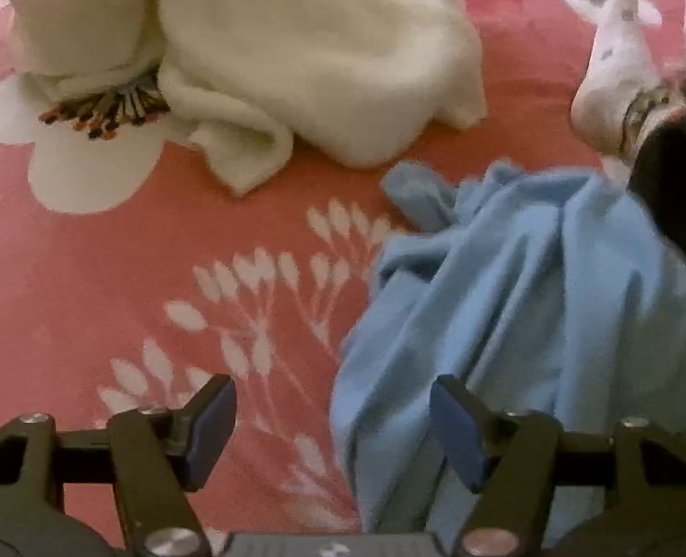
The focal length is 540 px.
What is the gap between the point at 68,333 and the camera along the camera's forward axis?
23.7 cm

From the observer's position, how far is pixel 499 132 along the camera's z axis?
36.5cm

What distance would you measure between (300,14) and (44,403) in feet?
0.94

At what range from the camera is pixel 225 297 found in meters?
0.26

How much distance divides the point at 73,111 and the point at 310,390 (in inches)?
9.97

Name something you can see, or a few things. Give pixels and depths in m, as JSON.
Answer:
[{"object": "pink floral bedspread", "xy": [55, 272], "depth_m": 0.255}, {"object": "light blue garment", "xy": [530, 301], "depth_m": 0.170}, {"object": "white sock", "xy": [613, 78], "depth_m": 0.399}, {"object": "cream garment", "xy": [271, 27], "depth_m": 0.329}]

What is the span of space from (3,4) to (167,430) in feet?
1.73

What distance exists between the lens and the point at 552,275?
0.17 meters

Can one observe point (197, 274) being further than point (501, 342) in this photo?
Yes

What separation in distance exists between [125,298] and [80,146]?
0.12 meters

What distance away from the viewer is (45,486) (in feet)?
0.23

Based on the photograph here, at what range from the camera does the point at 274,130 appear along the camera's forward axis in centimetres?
29.6

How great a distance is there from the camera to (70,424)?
213mm

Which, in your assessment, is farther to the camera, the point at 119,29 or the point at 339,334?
the point at 119,29

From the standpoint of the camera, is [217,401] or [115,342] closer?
[217,401]

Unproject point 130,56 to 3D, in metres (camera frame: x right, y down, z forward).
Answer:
(-0.150, -0.157, 0.339)

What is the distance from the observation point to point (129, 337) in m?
0.24

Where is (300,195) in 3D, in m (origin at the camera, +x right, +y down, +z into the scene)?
(-0.023, -0.046, 0.297)
